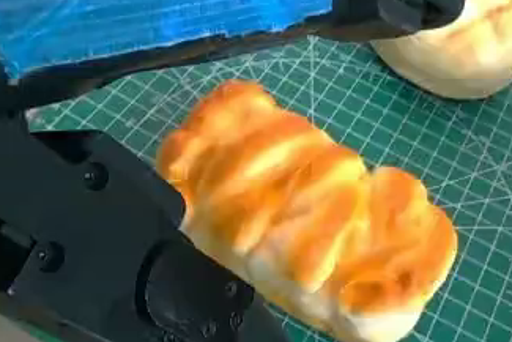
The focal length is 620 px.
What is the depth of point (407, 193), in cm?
21.4
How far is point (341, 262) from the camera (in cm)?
19.9
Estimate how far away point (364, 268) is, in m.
0.20
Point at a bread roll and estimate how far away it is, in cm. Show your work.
Position in the image: (347, 246)
Edge pixels: (169, 135), (433, 293)
Size in pixels = √((433 − 169)² + (293 − 135)²) = 308 px
Real size ≈ 10.5 cm
Depth = focal length × real size / size in pixels = 620 × 10.5 / 308 = 21.1 cm
